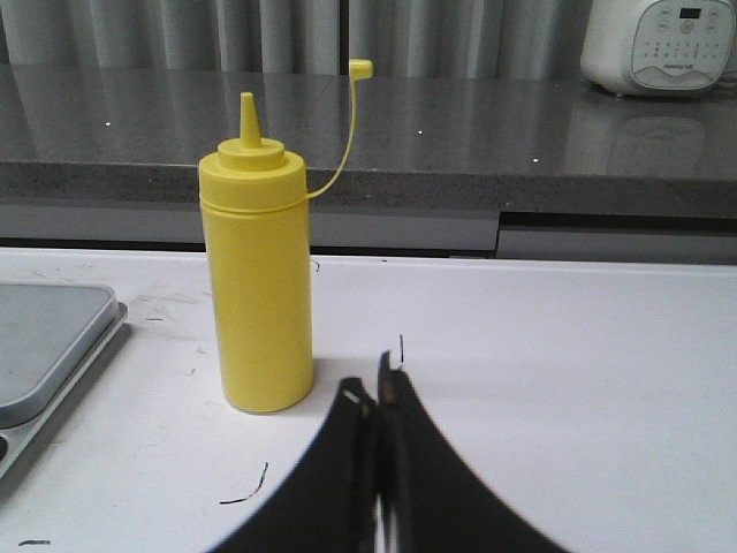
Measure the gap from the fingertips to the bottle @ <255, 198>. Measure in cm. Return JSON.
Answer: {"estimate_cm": 21.4}
